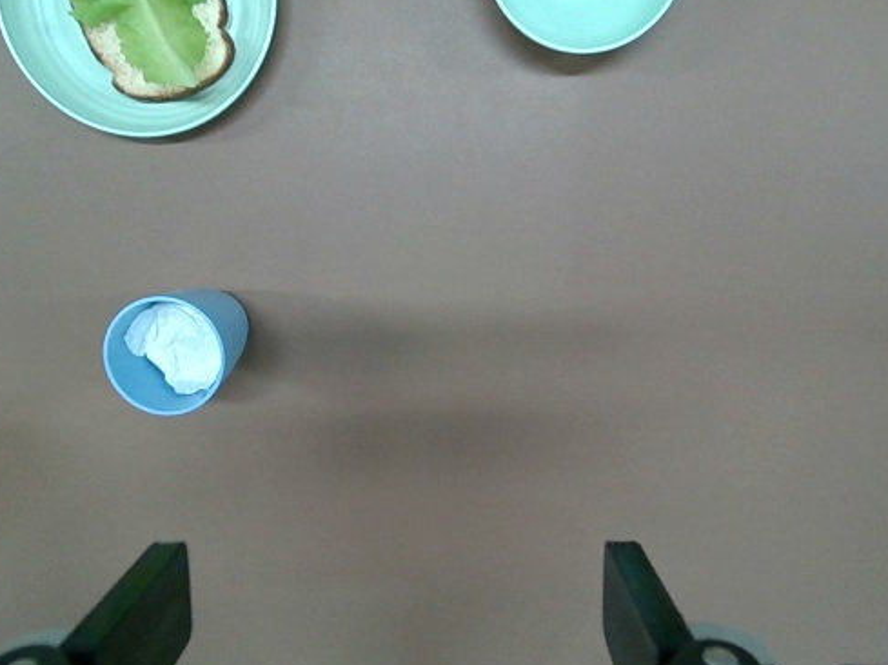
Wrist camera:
How far ahead of the fingertips is the blue cup, measured along the gripper's pointing direction?
a. 314mm
b. 517mm
c. 191mm
Answer: a.
Am I to the right of the blue cup, meaning I should slide left?
a. Yes
b. No
Answer: a.
